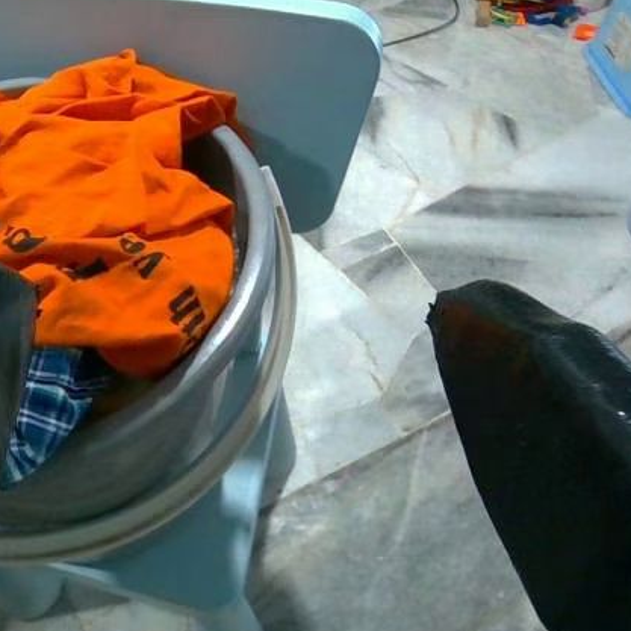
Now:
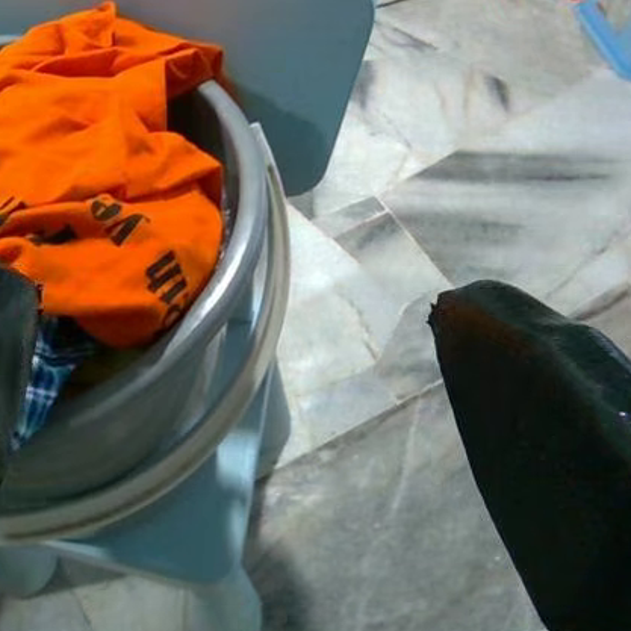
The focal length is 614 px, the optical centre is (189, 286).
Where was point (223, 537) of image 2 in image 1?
[226, 565]
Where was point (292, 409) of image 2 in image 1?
[298, 438]
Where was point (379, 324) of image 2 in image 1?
[385, 356]
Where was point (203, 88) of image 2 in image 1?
[216, 133]
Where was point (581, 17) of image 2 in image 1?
[589, 57]
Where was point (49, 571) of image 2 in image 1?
[54, 594]
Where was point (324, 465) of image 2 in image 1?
[328, 495]
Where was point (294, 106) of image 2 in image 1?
[303, 149]
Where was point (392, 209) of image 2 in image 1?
[400, 242]
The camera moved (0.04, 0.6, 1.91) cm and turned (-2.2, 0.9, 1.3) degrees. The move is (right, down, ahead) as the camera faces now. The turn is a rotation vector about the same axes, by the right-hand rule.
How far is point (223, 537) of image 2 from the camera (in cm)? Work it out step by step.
Same point in image 1: (226, 565)
Lens distortion: small
Corrected for the turn = (226, 565) rotated by (2.2, -0.9, -1.3) degrees = (222, 536)
Disparity in x = 222 - 223 = -1 px, too small to triangulate
Estimated depth ≈ 53.7 cm
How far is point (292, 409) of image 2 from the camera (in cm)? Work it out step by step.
Same point in image 1: (298, 438)
Lens distortion: small
Corrected for the turn = (298, 438) rotated by (2.2, -0.9, -1.3) degrees = (290, 410)
Disparity in x = 290 - 292 = -2 px, too small to triangulate
Estimated depth ≈ 88.7 cm
